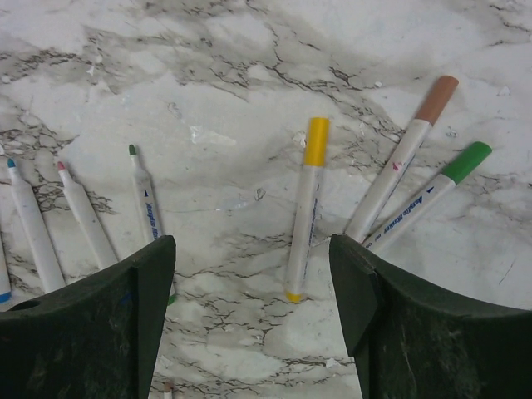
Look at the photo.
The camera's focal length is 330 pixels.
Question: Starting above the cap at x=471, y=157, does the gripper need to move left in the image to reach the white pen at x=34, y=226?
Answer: yes

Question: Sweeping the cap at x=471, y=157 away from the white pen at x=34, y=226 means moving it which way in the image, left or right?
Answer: right

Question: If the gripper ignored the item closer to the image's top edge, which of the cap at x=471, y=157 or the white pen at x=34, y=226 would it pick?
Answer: the white pen

